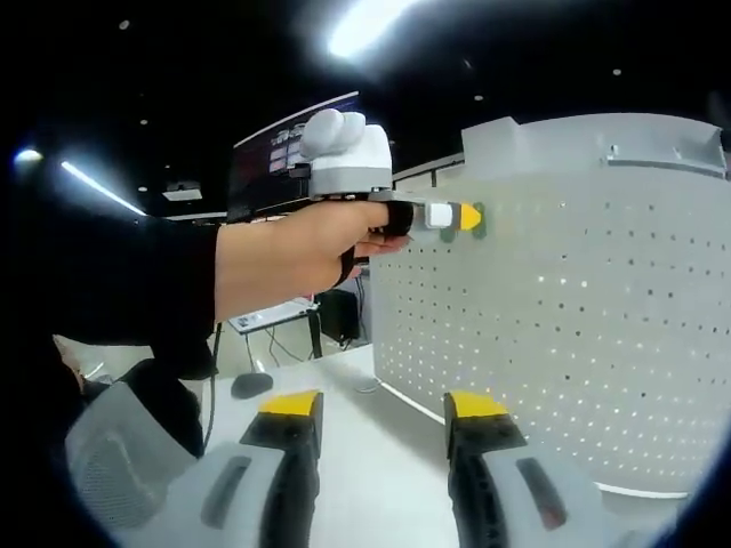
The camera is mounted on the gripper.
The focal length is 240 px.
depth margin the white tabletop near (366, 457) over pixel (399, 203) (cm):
9.4
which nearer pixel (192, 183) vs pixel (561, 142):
pixel (561, 142)
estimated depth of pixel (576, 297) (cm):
18.1
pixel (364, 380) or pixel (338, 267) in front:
pixel (338, 267)
